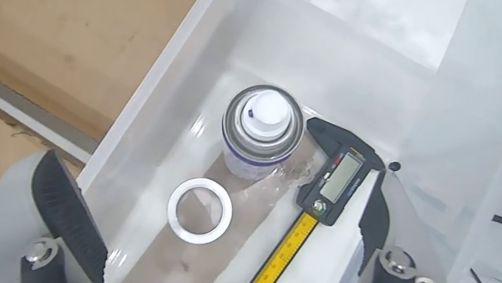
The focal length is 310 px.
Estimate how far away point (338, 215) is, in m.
0.234
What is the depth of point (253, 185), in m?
0.252
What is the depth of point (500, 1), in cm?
107.3
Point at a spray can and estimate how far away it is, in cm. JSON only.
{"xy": [263, 123], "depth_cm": 14.3}
